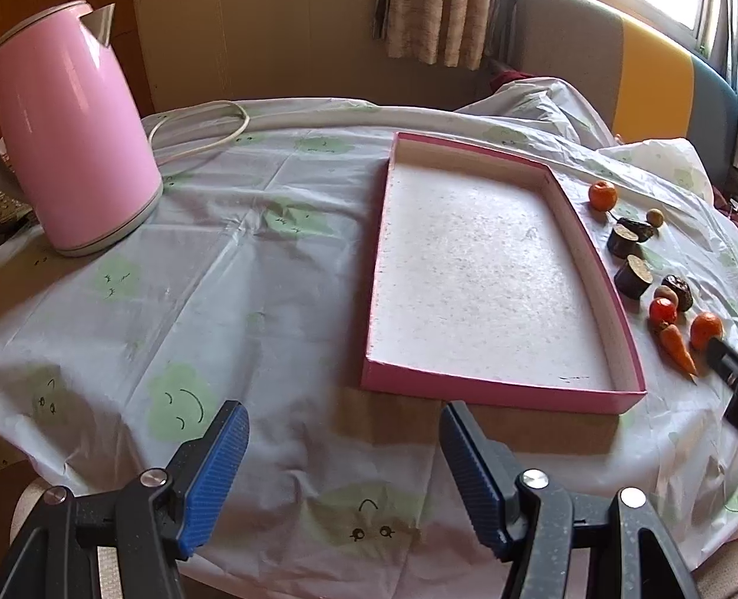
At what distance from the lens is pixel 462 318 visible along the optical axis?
0.24 m

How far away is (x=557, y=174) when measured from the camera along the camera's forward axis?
424 mm

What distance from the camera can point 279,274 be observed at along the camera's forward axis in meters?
0.26

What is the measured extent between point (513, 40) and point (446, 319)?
1141 millimetres

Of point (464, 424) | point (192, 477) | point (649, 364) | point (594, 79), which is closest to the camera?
point (192, 477)

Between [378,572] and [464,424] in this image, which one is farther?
[378,572]

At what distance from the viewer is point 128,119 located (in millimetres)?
253

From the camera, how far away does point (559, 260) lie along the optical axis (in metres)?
0.30

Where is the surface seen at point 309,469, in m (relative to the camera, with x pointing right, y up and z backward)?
(-0.030, -0.089, -0.174)

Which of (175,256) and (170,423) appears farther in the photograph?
(175,256)

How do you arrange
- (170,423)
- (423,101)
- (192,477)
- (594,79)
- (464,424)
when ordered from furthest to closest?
(423,101), (594,79), (170,423), (464,424), (192,477)

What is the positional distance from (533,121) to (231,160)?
1.937 ft

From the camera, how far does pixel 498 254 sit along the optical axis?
293 mm

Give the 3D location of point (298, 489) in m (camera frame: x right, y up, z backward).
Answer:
(-0.035, -0.099, -0.167)

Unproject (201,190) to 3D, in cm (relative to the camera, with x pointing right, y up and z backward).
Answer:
(-17.2, 11.5, -33.5)

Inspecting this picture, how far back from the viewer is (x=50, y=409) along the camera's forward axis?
0.563 feet

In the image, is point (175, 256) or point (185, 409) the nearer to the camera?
point (185, 409)

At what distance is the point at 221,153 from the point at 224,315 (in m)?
0.25

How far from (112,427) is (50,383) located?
75 millimetres

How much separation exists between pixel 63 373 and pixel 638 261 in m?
0.50

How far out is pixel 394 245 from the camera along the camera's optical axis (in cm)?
28.5

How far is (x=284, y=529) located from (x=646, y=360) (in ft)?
0.96

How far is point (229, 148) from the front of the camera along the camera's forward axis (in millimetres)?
394
